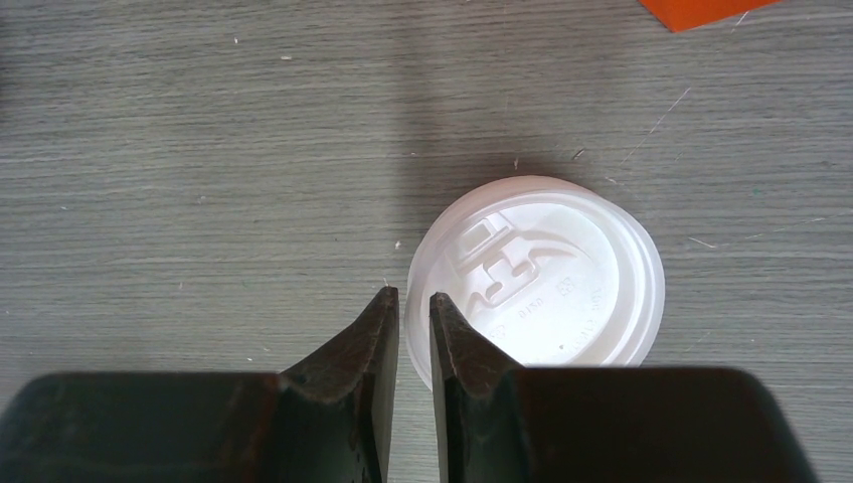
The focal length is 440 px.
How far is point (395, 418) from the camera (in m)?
0.230
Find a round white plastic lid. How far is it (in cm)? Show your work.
Pixel: (540, 257)
Endpoints: (407, 290), (660, 261)
Size in the image = sqrt((660 - 407)^2 + (290 - 261)^2) = 255 px
Physical size: about 9.8 cm
Distance from the camera = focal length * physical size / size in the image = 440 * 9.8 / 255 = 16.9 cm
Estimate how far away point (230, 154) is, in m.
0.192
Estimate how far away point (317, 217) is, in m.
0.198
